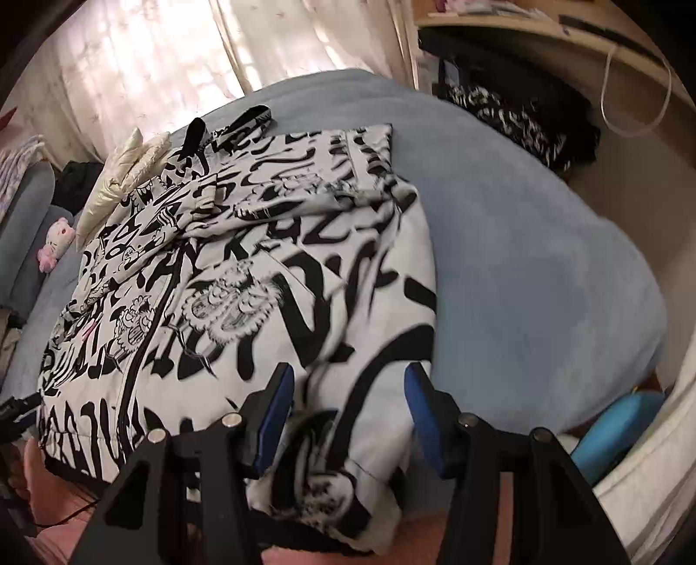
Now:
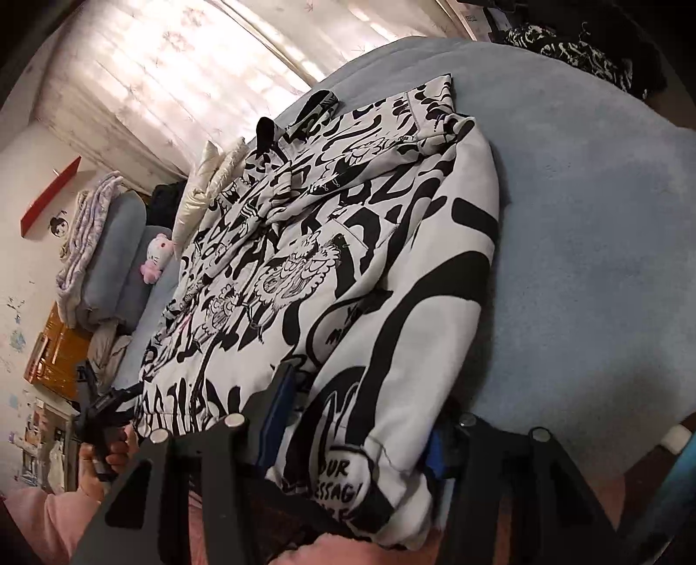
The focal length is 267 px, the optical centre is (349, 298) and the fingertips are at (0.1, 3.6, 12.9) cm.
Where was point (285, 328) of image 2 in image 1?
[239, 364]
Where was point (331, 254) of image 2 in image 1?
[272, 292]
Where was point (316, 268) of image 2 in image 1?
[256, 303]
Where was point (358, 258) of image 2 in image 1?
[306, 305]
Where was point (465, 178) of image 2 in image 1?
[413, 257]
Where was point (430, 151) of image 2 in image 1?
[364, 204]
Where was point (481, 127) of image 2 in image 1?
[421, 199]
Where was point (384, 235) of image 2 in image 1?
[331, 287]
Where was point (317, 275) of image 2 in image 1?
[261, 312]
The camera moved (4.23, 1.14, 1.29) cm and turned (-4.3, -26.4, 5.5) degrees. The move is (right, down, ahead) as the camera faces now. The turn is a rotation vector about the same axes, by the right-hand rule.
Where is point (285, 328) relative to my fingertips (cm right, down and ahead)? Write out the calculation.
In image 1: (239, 364)
Lens distortion: too large to triangulate
Depth by eye ≈ 14.3 cm
Right of the camera = (x - centre x) × depth / focal length = (285 - 349) × 14.3 / 267 = -3.4 cm
Down from the camera = (y - centre y) × depth / focal length = (328 - 298) × 14.3 / 267 = 1.6 cm
Offset = (right, down, depth) - fingertips = (-3.4, 1.6, 14.3) - (0.1, 3.6, 12.9) = (-3.5, -2.0, 1.4) cm
Would the fingertips close on that exact spot? no
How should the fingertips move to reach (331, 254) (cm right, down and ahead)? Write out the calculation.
In image 1: (272, 292)
Lens distortion: small
Without the rotation = (272, 292) rotated by (4.3, 26.4, -5.5) degrees = (396, 273)
Parallax in x = 396 - 331 = 65 px
Pixels from centre = 396 - 349 = 47 px
Depth = (focal length × move right - pixels from centre × move ahead) / parallax = (267 × 4.23 - 47 × 1.29) / 65 = (1129.41 - 60.63) / 65 = 1068.78 / 65 = 16.4 cm
Right of the camera = (x - centre x) × depth / focal length = (331 - 349) × 16.4 / 267 = -1.1 cm
Down from the camera = (y - centre y) × depth / focal length = (254 - 298) × 16.4 / 267 = -2.7 cm
Offset = (right, down, depth) - fingertips = (-1.1, -2.7, 16.4) - (0.1, 3.6, 12.9) = (-1.2, -6.3, 3.5) cm
Would the fingertips close on that exact spot? no
